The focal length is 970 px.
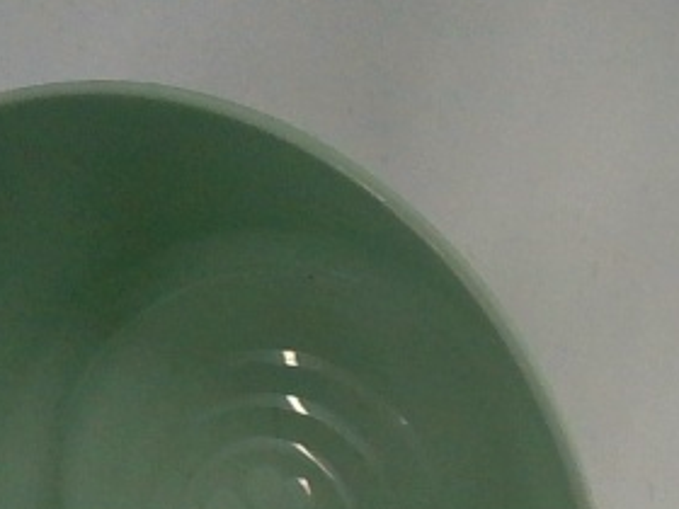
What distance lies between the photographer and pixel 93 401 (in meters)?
0.159

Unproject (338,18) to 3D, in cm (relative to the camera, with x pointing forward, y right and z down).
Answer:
(27.3, 0.1, -6.2)

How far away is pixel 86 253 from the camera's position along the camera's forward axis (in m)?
0.144

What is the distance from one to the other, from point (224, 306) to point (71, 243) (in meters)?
0.023

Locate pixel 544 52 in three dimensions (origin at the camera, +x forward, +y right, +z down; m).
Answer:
(0.270, 0.056, -0.055)

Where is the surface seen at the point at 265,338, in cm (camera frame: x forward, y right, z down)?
(15.1, -1.1, 1.3)

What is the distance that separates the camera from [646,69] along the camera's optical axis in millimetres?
270

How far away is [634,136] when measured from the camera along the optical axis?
10.18 inches

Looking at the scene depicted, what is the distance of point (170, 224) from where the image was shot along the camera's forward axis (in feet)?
0.462

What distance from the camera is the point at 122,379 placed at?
15.8cm

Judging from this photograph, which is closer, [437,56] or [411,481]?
[411,481]

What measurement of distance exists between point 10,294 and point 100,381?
2.0 cm

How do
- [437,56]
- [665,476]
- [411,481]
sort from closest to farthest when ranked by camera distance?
1. [411,481]
2. [665,476]
3. [437,56]

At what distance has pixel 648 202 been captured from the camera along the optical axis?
0.817ft

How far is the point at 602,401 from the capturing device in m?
0.223

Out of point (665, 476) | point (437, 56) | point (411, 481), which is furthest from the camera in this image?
point (437, 56)

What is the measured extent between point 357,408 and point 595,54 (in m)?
0.161

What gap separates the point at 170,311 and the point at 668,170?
6.02 inches

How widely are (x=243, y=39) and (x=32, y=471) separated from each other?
14.2cm

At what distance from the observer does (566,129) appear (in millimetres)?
259

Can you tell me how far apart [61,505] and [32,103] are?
0.237 ft
